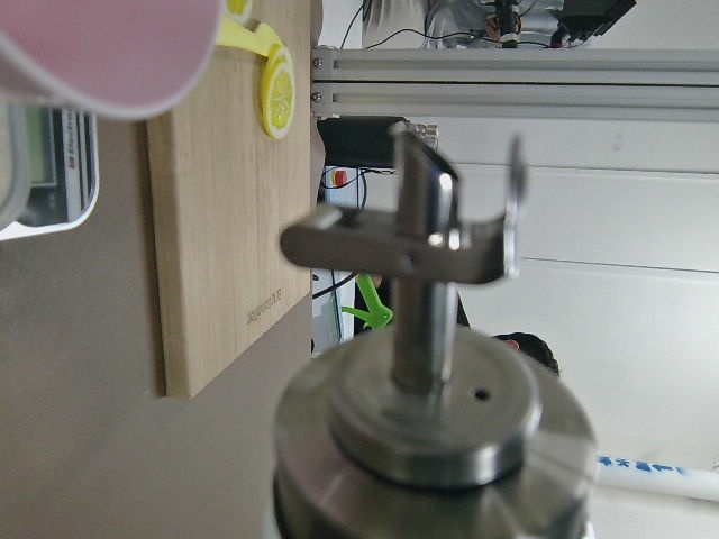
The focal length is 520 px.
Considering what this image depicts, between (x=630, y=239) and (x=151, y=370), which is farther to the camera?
(x=630, y=239)

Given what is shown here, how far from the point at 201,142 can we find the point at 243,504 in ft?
1.052

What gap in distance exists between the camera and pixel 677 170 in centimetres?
218.3

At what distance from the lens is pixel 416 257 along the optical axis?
144mm

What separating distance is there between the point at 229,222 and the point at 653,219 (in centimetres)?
234.1

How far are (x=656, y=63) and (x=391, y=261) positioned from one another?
44.3 cm

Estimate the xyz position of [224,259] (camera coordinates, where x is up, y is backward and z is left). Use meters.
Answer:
(0.005, -0.350, 0.092)

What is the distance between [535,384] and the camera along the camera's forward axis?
0.166 m

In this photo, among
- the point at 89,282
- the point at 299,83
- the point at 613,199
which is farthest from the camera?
the point at 613,199

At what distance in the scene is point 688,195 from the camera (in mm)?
2199

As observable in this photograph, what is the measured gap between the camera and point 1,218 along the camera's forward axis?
0.502 feet

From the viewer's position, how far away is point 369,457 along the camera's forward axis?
0.486ft

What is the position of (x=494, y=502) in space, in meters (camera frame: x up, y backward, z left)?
(-0.063, -0.139, -0.036)

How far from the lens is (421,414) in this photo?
0.499 feet

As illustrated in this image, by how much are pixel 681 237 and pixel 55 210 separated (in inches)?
100.00

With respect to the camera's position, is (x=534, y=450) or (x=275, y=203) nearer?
(x=534, y=450)

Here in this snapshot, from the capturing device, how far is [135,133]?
0.894 ft

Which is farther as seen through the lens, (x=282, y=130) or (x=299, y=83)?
(x=299, y=83)

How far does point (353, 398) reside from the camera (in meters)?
0.162

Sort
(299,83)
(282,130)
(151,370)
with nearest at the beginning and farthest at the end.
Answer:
(151,370)
(282,130)
(299,83)

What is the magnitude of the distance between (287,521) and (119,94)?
128 mm

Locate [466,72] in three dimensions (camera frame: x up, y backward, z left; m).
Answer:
(0.188, -0.499, -0.102)

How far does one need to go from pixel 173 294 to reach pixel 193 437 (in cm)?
11.7
